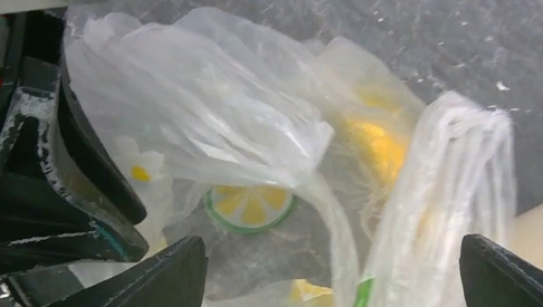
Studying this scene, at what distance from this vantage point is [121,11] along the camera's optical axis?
37.3 cm

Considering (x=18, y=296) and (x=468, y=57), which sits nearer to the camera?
(x=18, y=296)

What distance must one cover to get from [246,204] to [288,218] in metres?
0.031

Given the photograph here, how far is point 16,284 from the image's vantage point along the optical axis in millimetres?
307

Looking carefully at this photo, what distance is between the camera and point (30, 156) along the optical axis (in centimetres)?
16.8

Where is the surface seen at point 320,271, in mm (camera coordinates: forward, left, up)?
(325, -34, -81)

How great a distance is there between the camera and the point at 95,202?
0.661ft

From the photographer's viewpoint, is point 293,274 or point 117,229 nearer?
point 117,229

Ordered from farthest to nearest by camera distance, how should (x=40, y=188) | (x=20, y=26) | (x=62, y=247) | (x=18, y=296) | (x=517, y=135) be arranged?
(x=517, y=135), (x=18, y=296), (x=62, y=247), (x=40, y=188), (x=20, y=26)

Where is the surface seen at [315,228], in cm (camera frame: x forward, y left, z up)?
(33.6, -3.2, -5.3)

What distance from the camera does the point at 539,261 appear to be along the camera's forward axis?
0.236 m

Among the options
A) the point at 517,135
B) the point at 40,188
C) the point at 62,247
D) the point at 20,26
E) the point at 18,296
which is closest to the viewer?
the point at 20,26

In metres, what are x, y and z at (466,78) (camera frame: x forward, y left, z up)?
(0.392, -0.164, 0.063)

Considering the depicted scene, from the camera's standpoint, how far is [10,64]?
149mm

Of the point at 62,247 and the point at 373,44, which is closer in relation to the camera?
the point at 62,247

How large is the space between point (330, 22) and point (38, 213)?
0.892 feet

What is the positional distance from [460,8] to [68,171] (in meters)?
0.358

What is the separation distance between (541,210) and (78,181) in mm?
257

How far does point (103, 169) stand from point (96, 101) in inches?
1.70

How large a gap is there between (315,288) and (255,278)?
1.61 inches

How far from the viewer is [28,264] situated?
215mm

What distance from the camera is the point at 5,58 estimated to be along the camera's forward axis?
14.9 cm

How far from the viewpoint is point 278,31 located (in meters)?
0.382
